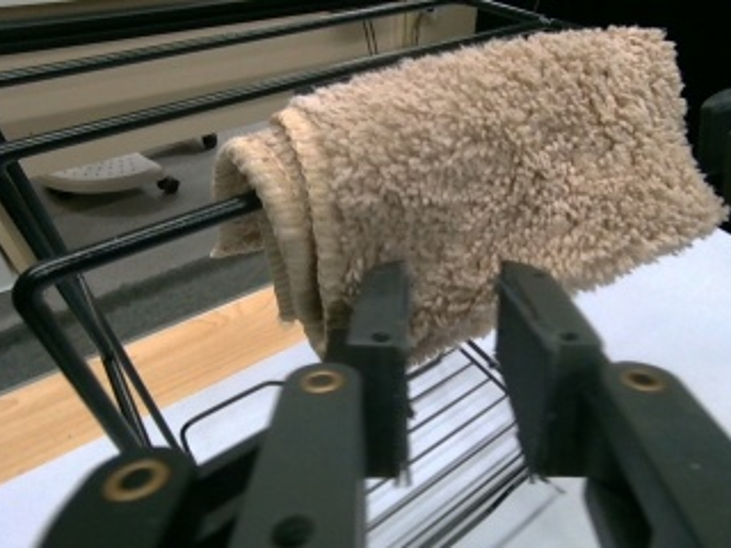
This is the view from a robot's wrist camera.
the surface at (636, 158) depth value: 14 centimetres
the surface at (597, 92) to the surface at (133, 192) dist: 183 centimetres
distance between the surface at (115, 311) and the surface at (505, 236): 138 centimetres
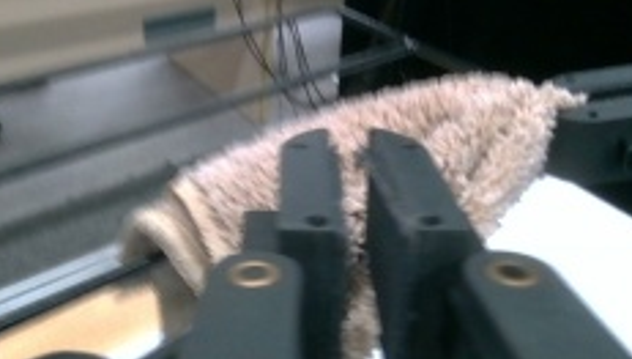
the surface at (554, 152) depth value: 18 centimetres
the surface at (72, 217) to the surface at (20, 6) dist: 51 centimetres
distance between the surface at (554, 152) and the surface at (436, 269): 12 centimetres
